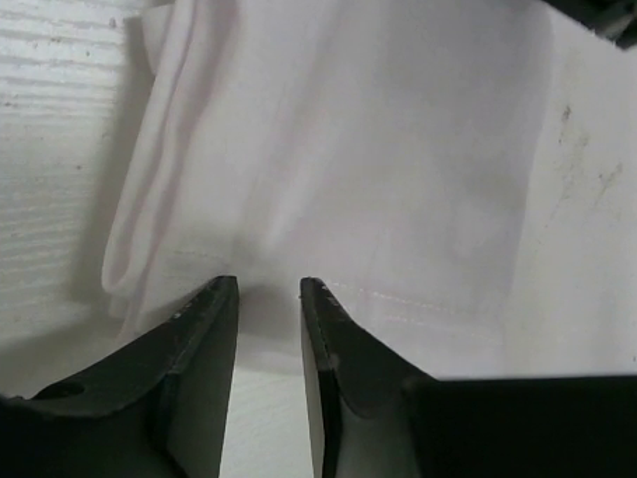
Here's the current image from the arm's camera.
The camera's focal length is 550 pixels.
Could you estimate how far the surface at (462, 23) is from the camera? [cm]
The camera is 22.7 cm from the surface at (462, 23).
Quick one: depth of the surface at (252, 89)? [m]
The surface at (252, 89) sits about 0.155 m away.
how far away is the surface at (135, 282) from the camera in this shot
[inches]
It's 5.4 in away.
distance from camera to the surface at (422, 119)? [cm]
Roughly 21.5 cm from the viewpoint.
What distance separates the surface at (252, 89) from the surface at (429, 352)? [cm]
My estimate is 14.0 cm.
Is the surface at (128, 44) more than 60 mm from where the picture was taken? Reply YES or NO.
YES.
